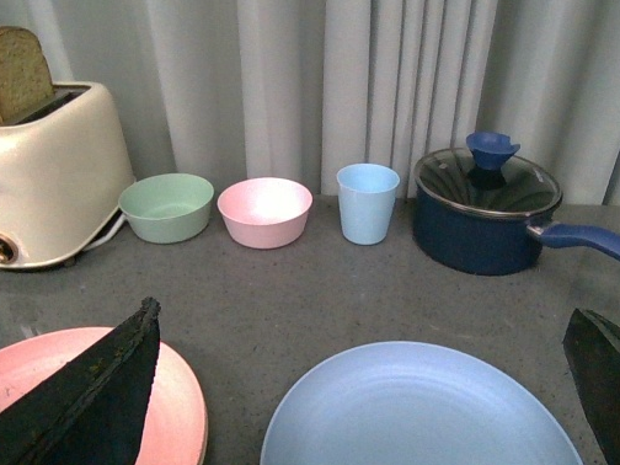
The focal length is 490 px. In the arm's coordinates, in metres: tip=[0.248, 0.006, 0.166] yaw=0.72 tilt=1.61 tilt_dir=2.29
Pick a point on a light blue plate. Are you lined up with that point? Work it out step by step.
Light blue plate: pixel (394, 421)
Where the gripper would land, going straight down: below the picture
Error right in the picture ≈ 0.045 m
Error up in the picture ≈ 0.186 m
Picture right, in the arm's axes = (cos(yaw), sin(yaw)) = (cos(0.72), sin(0.72)) = (0.752, 0.659)
Picture up, in the arm's axes = (-sin(yaw), cos(yaw)) = (-0.659, 0.752)
Move = error right × picture right + error up × picture up = 0.045 × (0.752, 0.659) + 0.186 × (-0.659, 0.752) = (-0.089, 0.170) m
Target = tip + move = (0.248, 0.006) + (-0.089, 0.170) = (0.159, 0.176) m
Distance to move = √((-0.089)² + 0.170²) = 0.192 m
Lined up (within 0.02 m)? 0.192 ≥ 0.02, so no
